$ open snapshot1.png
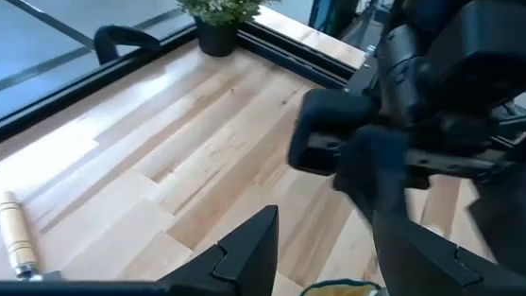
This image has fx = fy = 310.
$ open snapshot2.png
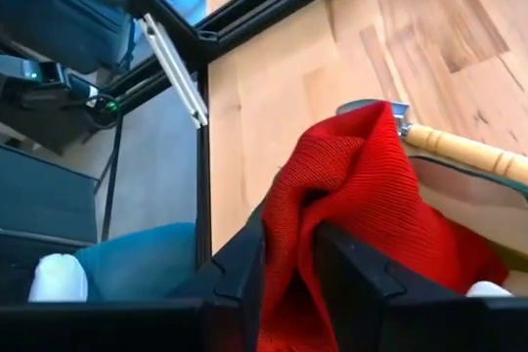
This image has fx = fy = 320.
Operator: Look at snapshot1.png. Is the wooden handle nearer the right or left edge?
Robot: left
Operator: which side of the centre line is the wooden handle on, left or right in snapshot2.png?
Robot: right
